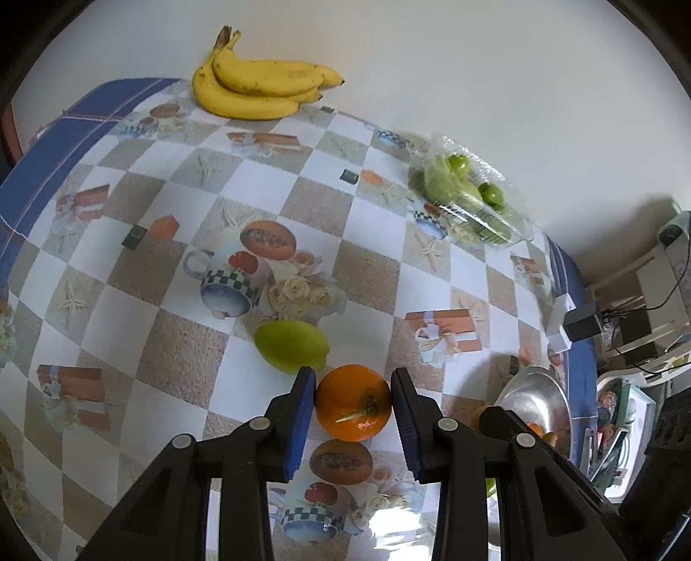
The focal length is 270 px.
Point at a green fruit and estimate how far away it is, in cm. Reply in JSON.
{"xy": [286, 343], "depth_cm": 17.0}
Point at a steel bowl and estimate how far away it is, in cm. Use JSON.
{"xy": [534, 394], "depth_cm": 27.3}
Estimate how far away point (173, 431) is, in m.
0.146
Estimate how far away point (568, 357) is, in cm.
34.7
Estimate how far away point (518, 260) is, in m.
0.365
